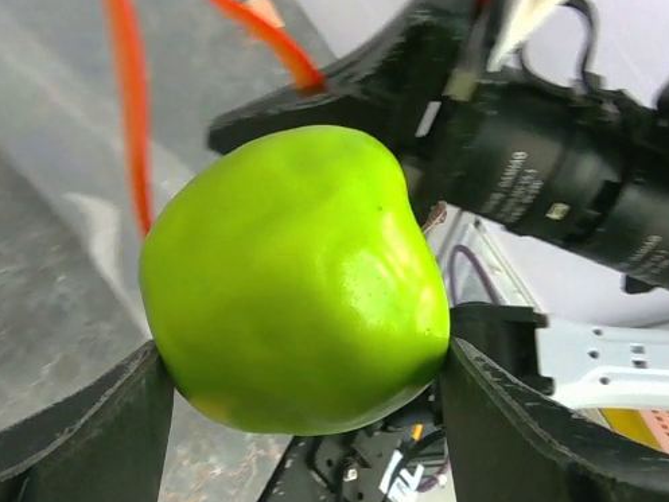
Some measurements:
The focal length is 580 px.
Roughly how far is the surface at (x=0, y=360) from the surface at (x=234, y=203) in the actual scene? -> 9.8 inches.
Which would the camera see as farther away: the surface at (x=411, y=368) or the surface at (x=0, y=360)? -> The surface at (x=0, y=360).
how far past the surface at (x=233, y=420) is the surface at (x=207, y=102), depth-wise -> 13.4 inches.
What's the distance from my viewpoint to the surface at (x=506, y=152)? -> 8.1 inches.
